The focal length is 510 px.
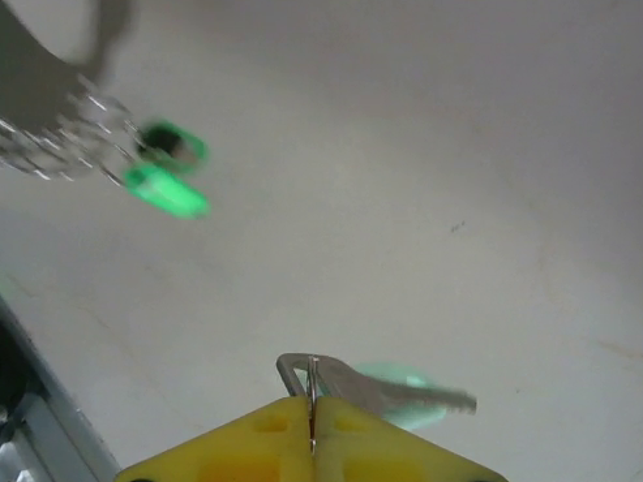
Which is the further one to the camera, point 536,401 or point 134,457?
point 134,457

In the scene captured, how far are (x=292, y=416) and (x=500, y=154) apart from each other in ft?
0.630

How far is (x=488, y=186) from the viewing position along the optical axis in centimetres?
23.9

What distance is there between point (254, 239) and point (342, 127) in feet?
0.261

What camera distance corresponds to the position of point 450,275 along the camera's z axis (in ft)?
0.782

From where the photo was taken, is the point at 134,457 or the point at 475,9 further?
the point at 134,457

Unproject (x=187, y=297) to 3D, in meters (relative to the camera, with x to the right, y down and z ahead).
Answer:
(-0.081, 0.034, 0.307)

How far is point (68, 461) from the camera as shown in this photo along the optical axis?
0.327 m

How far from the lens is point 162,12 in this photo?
0.371m

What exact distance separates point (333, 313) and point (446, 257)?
63 mm

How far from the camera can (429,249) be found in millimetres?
245

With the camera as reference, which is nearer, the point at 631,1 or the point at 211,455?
the point at 211,455

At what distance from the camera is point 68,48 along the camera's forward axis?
1.369ft

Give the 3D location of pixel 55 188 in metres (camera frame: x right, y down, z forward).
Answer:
(-0.206, -0.041, 0.389)

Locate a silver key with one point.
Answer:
(408, 392)

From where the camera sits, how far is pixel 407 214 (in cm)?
25.4

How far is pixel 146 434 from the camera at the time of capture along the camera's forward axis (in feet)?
0.988

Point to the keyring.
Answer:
(21, 143)

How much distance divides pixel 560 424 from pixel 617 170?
107 mm
